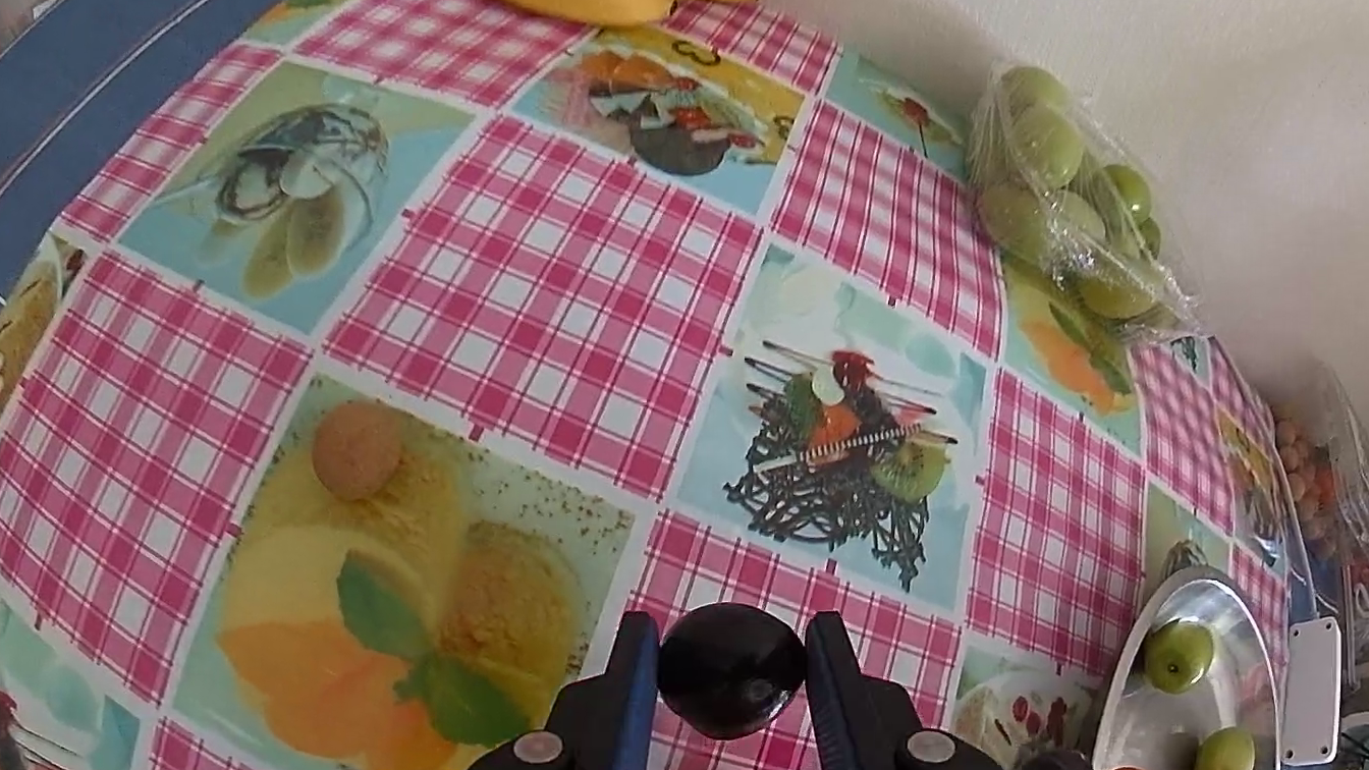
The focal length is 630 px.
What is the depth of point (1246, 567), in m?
0.328
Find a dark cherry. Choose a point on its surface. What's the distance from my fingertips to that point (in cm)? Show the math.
Where the fingertips would meet: at (724, 633), depth ≈ 13.1 cm
Dark cherry: at (730, 664), depth ≈ 11.4 cm
Forward = object depth - fingertip depth = 11.4 - 13.1 = -1.7 cm
Right of the fingertips ≈ 0.1 cm
Down from the fingertips ≈ 0.2 cm
Total distance = √(forward² + right² + down²) = √((-1.7)² + 0.1² + 0.2²) = 1.7 cm
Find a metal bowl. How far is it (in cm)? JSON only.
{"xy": [1149, 729], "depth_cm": 24.8}
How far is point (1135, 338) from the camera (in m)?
0.337
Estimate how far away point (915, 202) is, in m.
0.296
